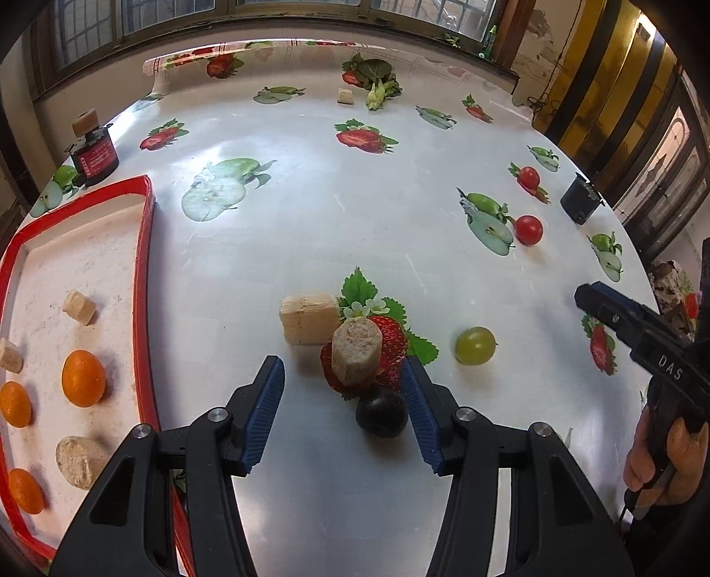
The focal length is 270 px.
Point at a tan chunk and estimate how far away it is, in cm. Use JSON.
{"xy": [358, 337], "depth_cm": 13.2}
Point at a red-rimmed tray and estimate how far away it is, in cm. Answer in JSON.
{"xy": [116, 199], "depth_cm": 18.0}
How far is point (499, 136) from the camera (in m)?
0.408
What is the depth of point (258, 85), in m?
0.371
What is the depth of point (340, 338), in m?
0.132
